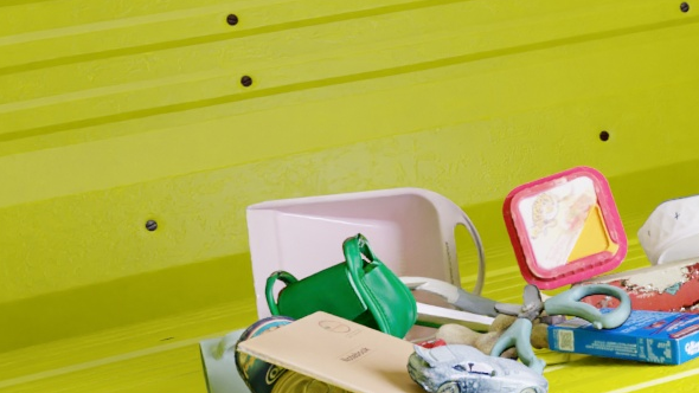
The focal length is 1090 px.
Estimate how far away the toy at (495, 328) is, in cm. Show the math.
Opposite edges: (435, 337), (541, 294)
Physical size ≈ 11.7 cm
Size in the image = √((541 − 435)² + (337 − 294)²) = 114 px
Distance from the camera = focal length × physical size / size in the image = 1090 × 11.7 / 114 = 111.9 cm
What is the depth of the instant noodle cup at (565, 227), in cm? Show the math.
Opposite edges: (512, 247), (618, 212)
Physical size ≈ 12.1 cm
Size in the image = √((618 − 512)² + (247 − 212)²) = 112 px
Distance from the camera = focal length × physical size / size in the image = 1090 × 12.1 / 112 = 117.8 cm
